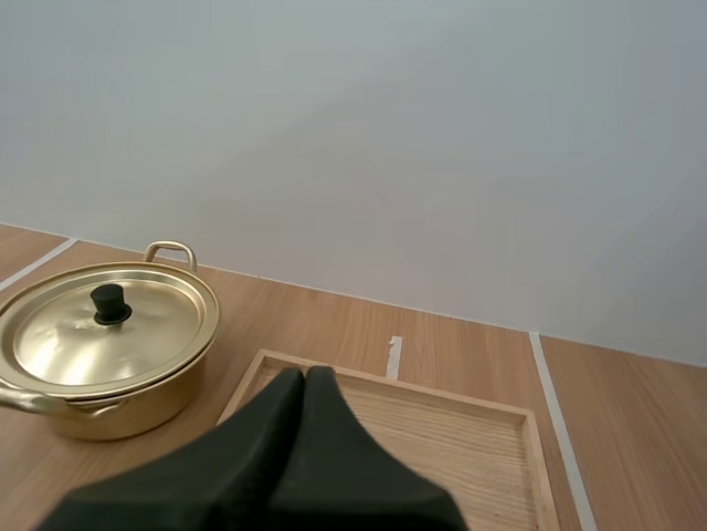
the point at (x=509, y=82) range from camera (m):
0.39
the point at (x=591, y=476) depth from viewpoint (m):
0.36
the point at (x=70, y=159) camera distance (m):
0.51
sensor-to-point at (x=597, y=72) distance (m):
0.37
the point at (x=500, y=89) camera distance (m):
0.39
the point at (x=340, y=354) camera depth (m):
0.45
depth at the point at (x=229, y=346) (m):
0.44
the point at (x=340, y=354)–the point at (x=229, y=346) distance (m):
0.12
